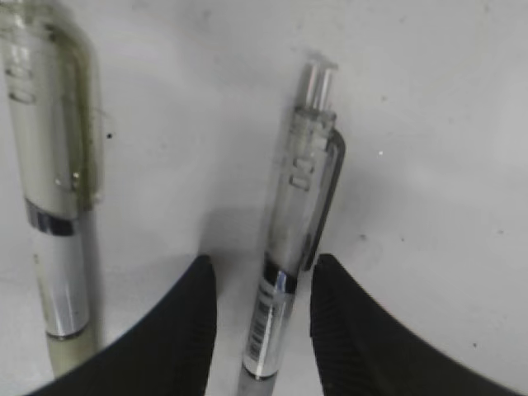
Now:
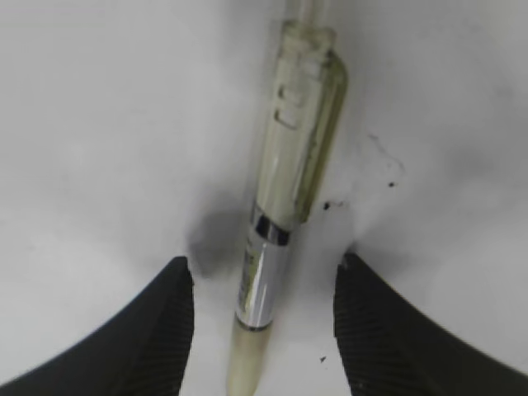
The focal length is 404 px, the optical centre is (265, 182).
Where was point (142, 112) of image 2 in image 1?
out of view
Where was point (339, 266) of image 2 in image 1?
on the gripper
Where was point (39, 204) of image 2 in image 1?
out of view
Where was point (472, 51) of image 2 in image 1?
out of view
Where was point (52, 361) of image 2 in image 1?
on the gripper
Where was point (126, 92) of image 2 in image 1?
out of view
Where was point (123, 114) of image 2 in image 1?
out of view
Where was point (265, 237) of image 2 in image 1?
moved
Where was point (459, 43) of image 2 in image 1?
out of view
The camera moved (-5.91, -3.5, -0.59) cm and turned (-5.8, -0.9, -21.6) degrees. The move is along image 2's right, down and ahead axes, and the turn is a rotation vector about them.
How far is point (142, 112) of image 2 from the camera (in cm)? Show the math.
Match in image 1: out of view, so can't triangulate
Depth ≈ 9.9 cm
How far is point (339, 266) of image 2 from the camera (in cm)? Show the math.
Match in image 1: it moves with the camera, so can't triangulate
Depth ≈ 11.4 cm
